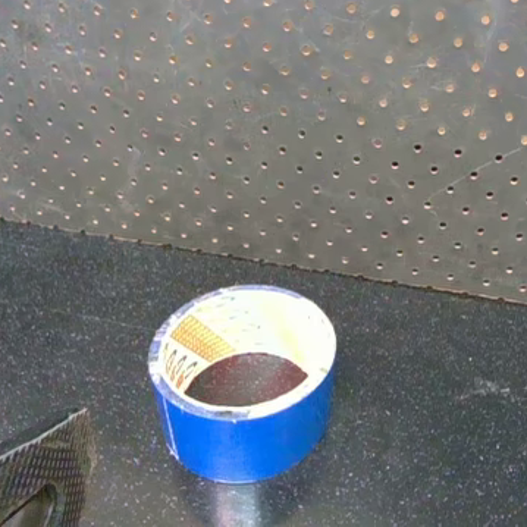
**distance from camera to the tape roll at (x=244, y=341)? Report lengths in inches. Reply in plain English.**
Relative to the camera, the tape roll at (x=244, y=341) sits at a depth of 11.1 in.

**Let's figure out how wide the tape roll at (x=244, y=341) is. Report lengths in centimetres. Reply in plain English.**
The tape roll at (x=244, y=341) has a width of 8.0 cm.

